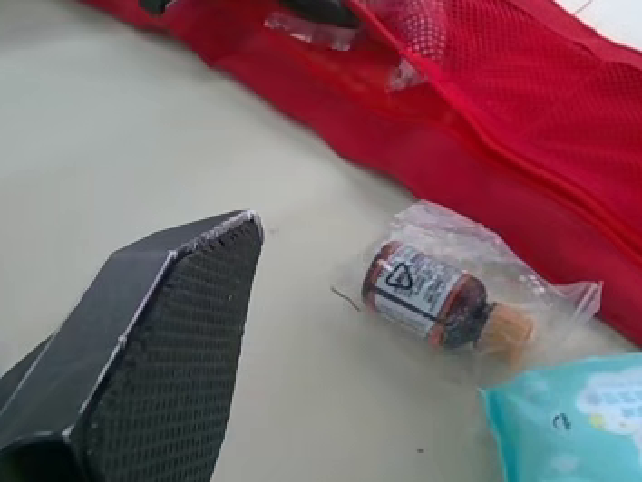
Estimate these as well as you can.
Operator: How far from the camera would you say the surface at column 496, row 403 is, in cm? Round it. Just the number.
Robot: 23
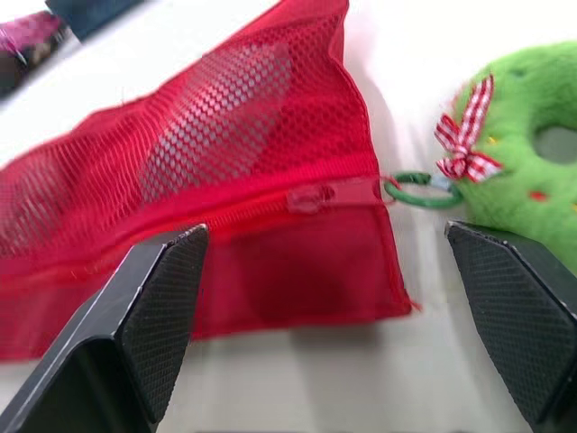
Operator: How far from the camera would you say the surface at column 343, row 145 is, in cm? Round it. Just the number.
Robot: 12
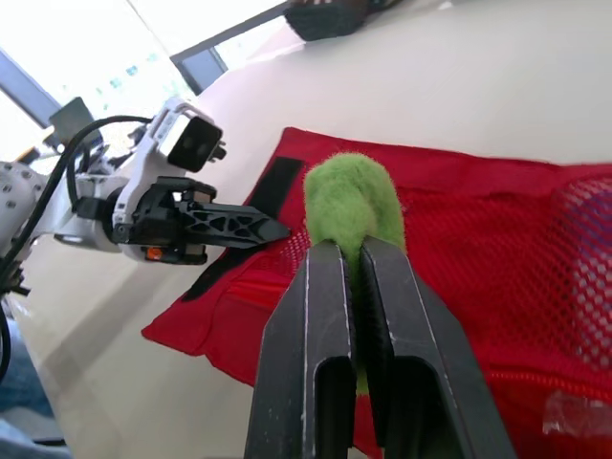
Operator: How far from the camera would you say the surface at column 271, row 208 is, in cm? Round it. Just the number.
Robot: 27
